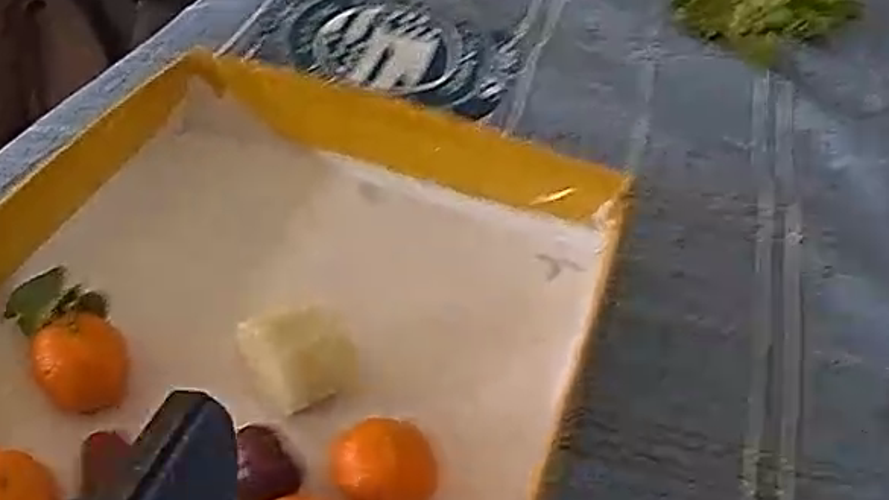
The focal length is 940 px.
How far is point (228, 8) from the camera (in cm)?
53.4
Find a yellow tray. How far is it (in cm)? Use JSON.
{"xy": [227, 193], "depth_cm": 40.3}
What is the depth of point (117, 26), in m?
1.303
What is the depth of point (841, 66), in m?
0.629
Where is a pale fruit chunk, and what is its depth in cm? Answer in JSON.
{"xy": [294, 351], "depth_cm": 30.4}
